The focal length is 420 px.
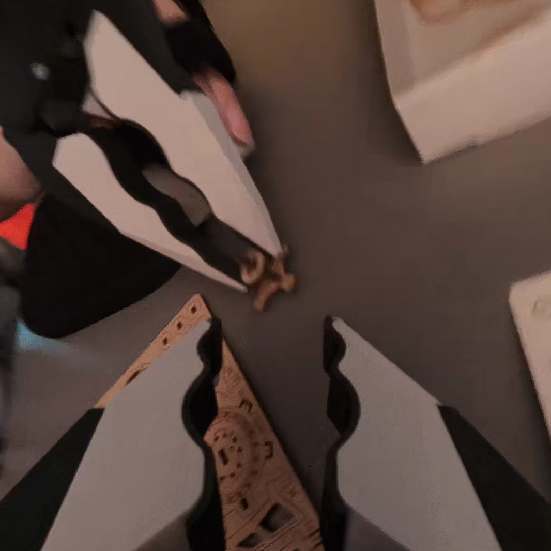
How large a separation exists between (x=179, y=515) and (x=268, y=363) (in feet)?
0.39

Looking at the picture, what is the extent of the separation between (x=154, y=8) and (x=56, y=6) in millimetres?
37

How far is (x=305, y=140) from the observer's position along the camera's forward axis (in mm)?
218

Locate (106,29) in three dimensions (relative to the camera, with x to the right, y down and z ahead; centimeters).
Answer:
(-6.0, -8.4, 16.8)

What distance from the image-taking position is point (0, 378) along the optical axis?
353 mm

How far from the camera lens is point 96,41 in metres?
0.17

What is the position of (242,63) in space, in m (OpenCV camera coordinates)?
(-0.019, -0.118, 0.271)

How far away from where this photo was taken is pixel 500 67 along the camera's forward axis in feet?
0.45

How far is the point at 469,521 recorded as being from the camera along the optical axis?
62 mm

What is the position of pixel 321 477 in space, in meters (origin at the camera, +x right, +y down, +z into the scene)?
(0.018, 0.077, 0.146)

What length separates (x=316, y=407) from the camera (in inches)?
6.26

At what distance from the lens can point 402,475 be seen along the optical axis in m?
0.07

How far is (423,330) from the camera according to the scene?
147 mm

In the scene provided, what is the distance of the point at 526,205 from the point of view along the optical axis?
144mm
